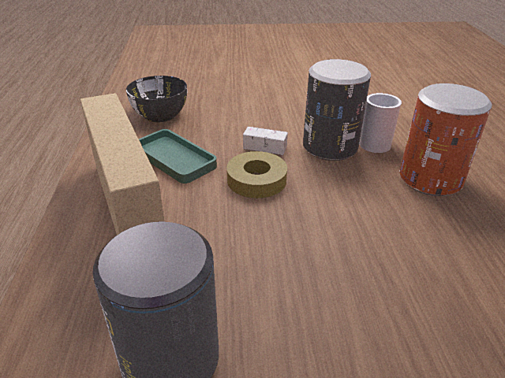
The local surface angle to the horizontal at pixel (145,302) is 45 degrees.
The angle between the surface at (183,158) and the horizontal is 0 degrees.
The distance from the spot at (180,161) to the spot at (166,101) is 4.2 inches.
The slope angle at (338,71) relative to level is 0 degrees.
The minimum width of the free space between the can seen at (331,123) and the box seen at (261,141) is 0.8 inches.
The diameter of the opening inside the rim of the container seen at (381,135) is 1.5 inches.
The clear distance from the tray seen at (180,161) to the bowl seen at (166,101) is 1.2 inches.
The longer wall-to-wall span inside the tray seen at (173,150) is 4.1 inches.
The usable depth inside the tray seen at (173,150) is 0.4 inches.
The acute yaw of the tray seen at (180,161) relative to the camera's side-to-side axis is 44 degrees.
